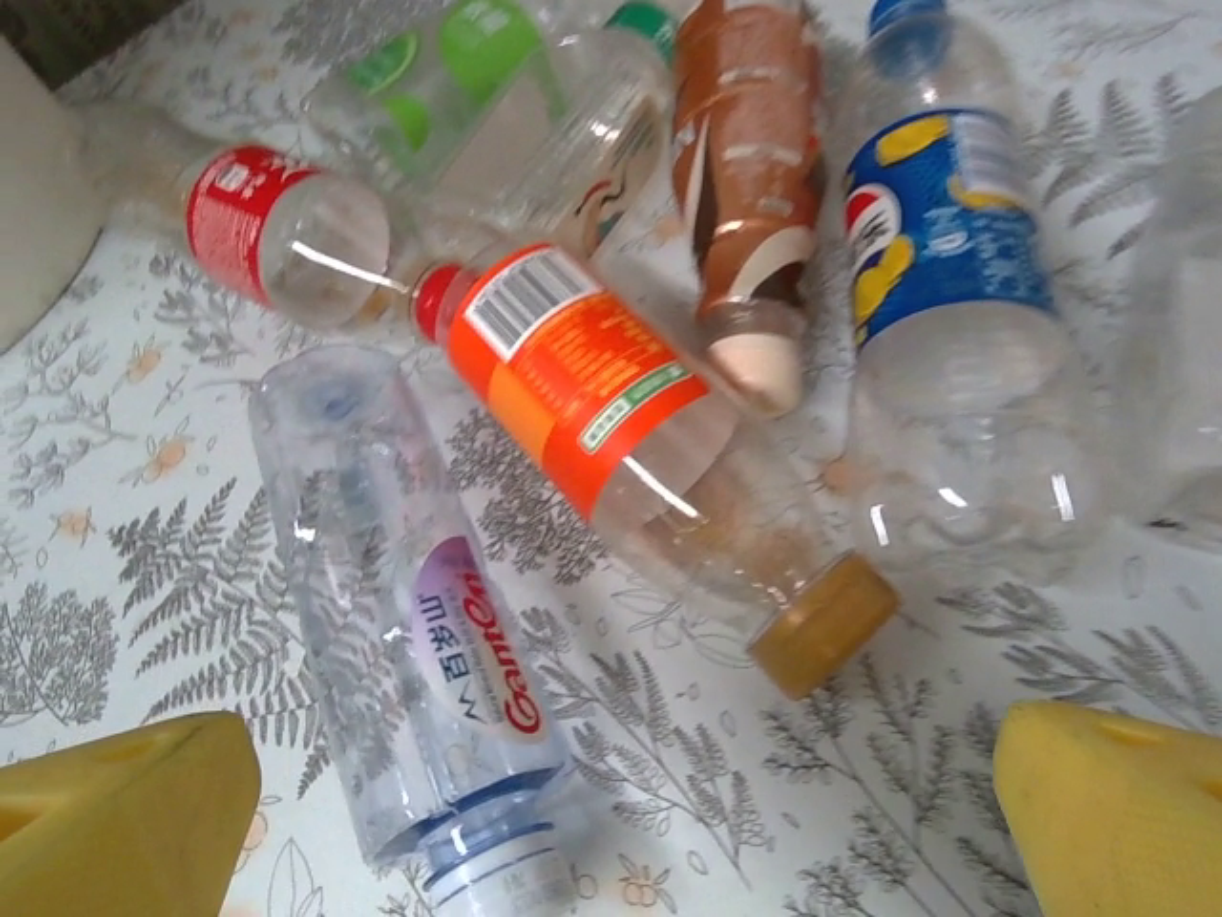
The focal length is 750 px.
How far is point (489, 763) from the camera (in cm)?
17.4
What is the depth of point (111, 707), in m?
0.25
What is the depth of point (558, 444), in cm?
20.7
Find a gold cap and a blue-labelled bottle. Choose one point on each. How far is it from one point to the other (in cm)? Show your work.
Gold cap: pixel (850, 602), depth: about 17.9 cm
Blue-labelled bottle: pixel (443, 736), depth: about 17.8 cm
Offset in the image plane: about 10.3 cm
Depth offset = 17.9 - 17.8 = 0.1 cm
Total distance = sqrt(offset in the image plane^2 + depth offset^2) = sqrt(10.3^2 + 0.1^2) = 10.3 cm
